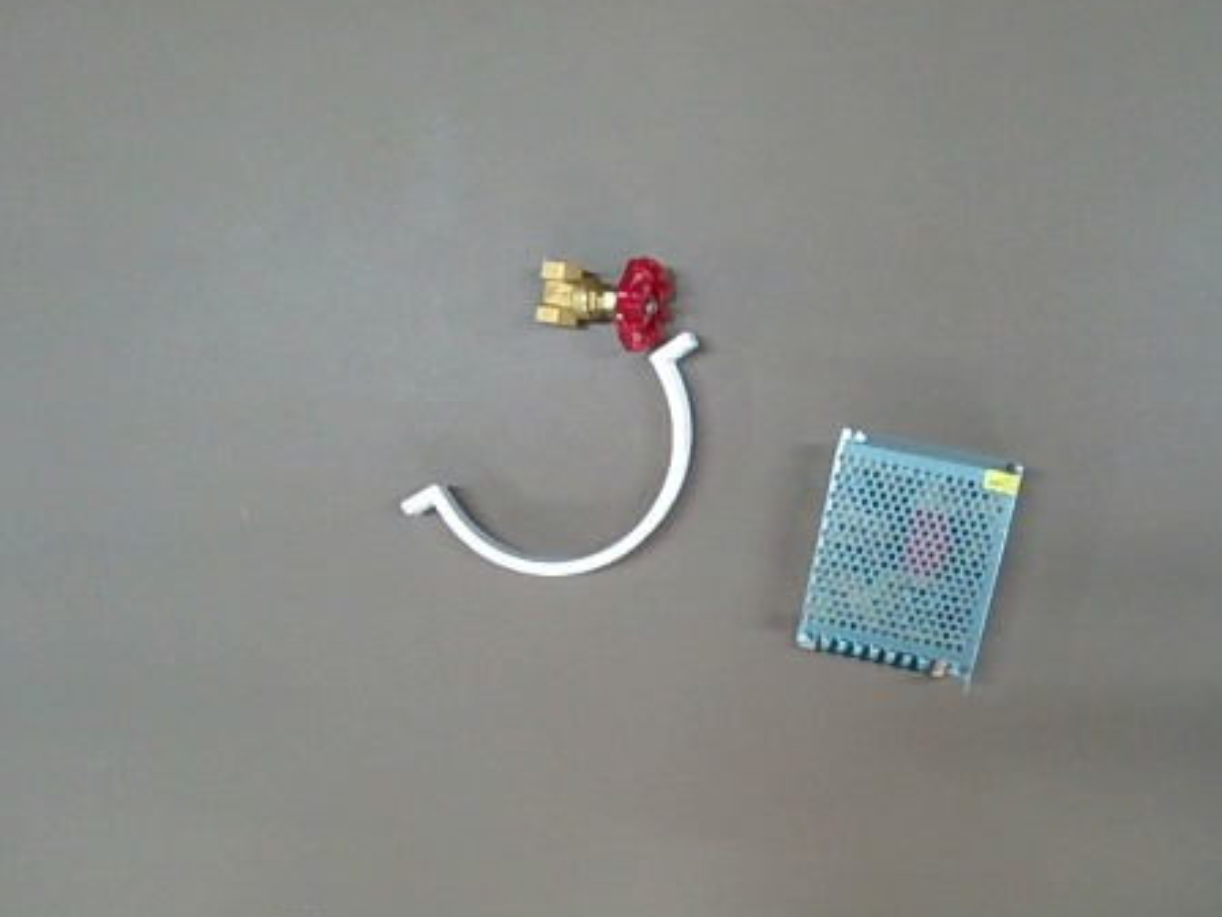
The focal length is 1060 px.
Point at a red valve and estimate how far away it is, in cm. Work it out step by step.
Location: (647, 287)
Edge pixels: (639, 351), (648, 256)
Span in the image = sqrt((648 - 639)**2 + (351 - 256)**2) = 95 px
True span ~ 5.1 cm
Depth = focal length * true span / span in the image = 1060 * 5.1 / 95 = 56.9 cm
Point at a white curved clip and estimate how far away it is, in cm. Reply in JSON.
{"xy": [435, 500], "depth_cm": 62.2}
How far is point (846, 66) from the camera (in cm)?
58.0
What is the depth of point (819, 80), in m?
0.58
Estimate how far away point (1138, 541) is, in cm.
60.7
